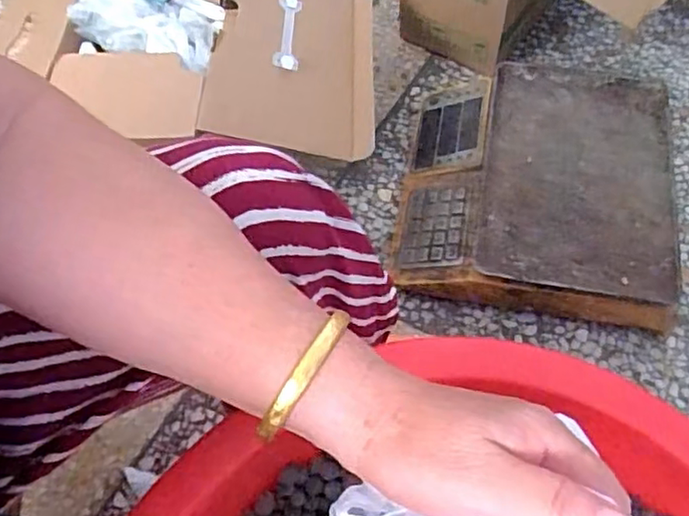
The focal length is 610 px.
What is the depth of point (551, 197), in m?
0.752
